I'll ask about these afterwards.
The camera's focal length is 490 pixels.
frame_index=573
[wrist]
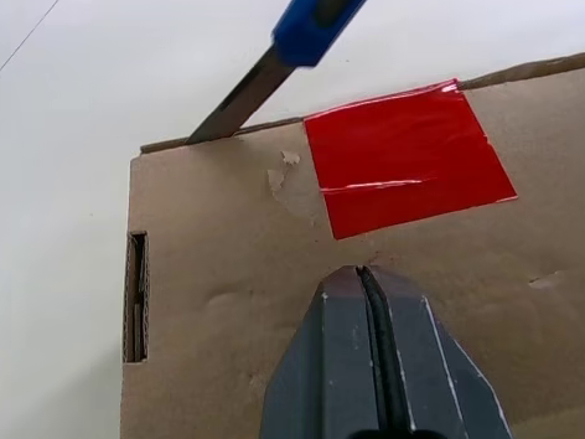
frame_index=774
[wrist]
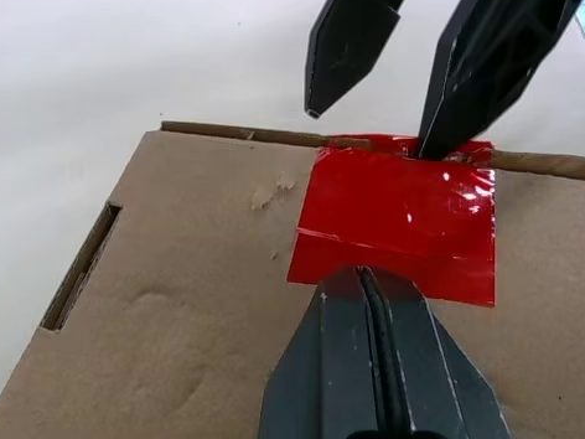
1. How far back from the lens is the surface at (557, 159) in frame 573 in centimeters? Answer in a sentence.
The estimated depth of the surface at (557, 159) in frame 573 from the camera is 11.5 cm.
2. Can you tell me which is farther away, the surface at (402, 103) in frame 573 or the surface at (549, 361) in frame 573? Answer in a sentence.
Looking at the surface at (402, 103) in frame 573 and the surface at (549, 361) in frame 573, the one further back is the surface at (402, 103) in frame 573.
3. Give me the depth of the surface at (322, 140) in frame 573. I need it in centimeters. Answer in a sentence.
The camera is separated from the surface at (322, 140) in frame 573 by 13.4 cm.
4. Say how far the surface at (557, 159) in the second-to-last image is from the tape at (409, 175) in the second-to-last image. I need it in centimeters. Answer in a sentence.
The distance separating the surface at (557, 159) in the second-to-last image and the tape at (409, 175) in the second-to-last image is roughly 3.6 cm.
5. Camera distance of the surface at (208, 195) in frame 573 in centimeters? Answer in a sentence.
Along the camera's viewing axis, the surface at (208, 195) in frame 573 is 12.9 cm out.
